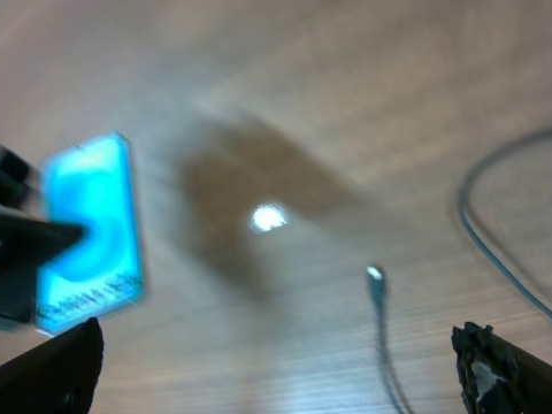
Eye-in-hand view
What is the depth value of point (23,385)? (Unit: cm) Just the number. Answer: 7
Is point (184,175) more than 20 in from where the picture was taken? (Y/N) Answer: N
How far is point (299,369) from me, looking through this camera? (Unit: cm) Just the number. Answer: 39
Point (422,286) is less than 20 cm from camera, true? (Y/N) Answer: N
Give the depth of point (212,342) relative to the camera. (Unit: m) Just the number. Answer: 0.43
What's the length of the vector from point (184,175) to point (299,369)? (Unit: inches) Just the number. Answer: 9
